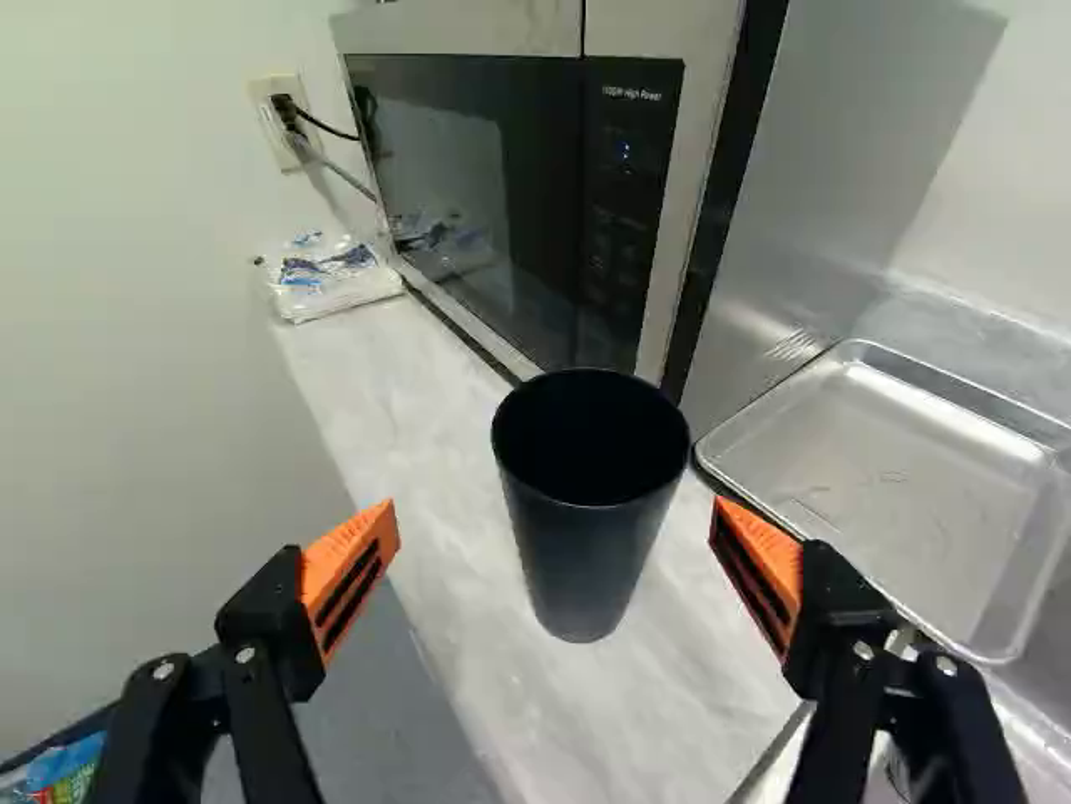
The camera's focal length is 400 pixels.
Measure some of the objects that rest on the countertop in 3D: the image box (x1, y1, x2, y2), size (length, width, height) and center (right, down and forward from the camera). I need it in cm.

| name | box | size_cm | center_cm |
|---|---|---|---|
| black cup | [492, 368, 691, 642] | [8.8, 8.7, 17.1] | [2.8, 7.8, 23.7] |

